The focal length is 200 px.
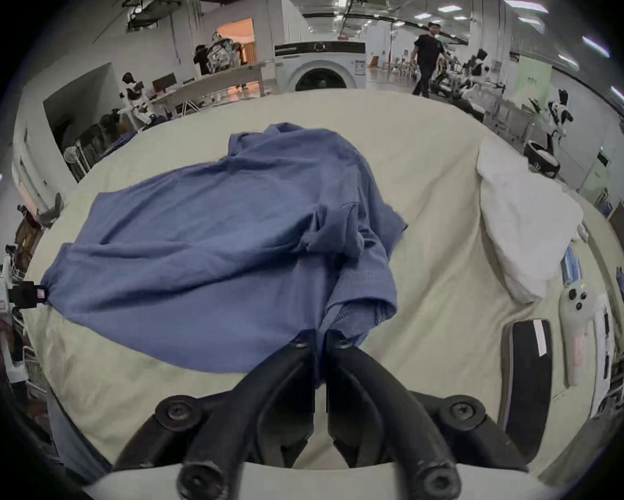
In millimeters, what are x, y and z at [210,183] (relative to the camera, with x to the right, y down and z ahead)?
(-152, -98, 259)

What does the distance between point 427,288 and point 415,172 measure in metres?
0.176

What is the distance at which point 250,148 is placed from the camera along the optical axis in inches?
10.30

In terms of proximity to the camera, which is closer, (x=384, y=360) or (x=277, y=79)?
(x=384, y=360)

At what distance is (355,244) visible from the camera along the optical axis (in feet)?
0.421

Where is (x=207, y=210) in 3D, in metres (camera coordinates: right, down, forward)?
(-0.131, -0.048, 0.221)

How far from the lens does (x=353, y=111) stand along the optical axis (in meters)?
0.406

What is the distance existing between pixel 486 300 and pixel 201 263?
10.39 inches

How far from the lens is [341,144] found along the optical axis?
0.256 m

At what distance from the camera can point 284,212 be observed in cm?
20.4

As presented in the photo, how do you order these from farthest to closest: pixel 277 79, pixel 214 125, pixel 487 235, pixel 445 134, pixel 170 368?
pixel 277 79 → pixel 214 125 → pixel 445 134 → pixel 487 235 → pixel 170 368

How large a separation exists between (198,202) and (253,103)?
55.9 centimetres

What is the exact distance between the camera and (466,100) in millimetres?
2125

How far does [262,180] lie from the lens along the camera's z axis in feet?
0.801

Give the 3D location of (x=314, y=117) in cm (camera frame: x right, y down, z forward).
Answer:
(0.3, -30.3, 38.6)

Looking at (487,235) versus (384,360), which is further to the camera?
(487,235)

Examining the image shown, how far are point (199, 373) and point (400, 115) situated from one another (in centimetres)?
60.7

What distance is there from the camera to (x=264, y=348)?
0.407 ft

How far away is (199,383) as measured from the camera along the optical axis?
0.116 metres

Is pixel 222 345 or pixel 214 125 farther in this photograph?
pixel 214 125

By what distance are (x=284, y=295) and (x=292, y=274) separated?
18 millimetres

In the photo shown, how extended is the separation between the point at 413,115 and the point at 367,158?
12.69 inches

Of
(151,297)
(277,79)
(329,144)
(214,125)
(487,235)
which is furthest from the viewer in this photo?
(277,79)
